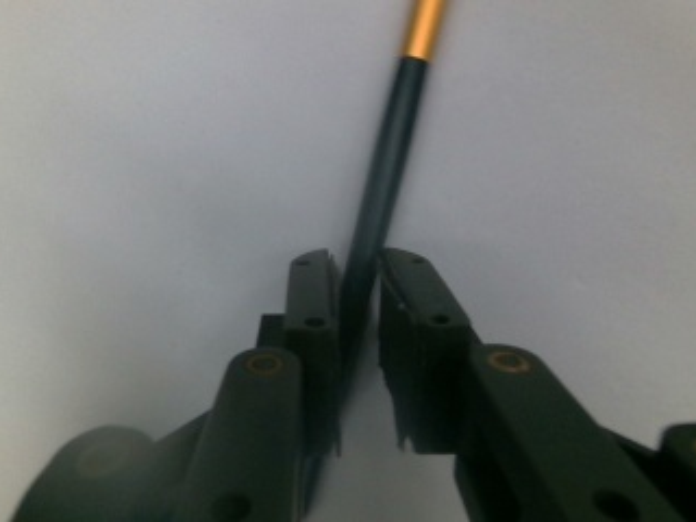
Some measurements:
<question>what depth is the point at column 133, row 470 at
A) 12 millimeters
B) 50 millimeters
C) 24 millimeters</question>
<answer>B) 50 millimeters</answer>
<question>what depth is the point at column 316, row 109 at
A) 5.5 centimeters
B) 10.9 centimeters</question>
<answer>B) 10.9 centimeters</answer>
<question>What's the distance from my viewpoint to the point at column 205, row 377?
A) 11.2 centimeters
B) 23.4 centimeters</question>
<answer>A) 11.2 centimeters</answer>
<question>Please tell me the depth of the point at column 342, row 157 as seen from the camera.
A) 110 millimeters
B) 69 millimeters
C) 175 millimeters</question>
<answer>A) 110 millimeters</answer>
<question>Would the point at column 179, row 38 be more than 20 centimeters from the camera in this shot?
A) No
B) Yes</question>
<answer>A) No</answer>
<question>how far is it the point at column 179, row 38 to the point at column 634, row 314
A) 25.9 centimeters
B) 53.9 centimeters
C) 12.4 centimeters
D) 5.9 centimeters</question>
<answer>C) 12.4 centimeters</answer>
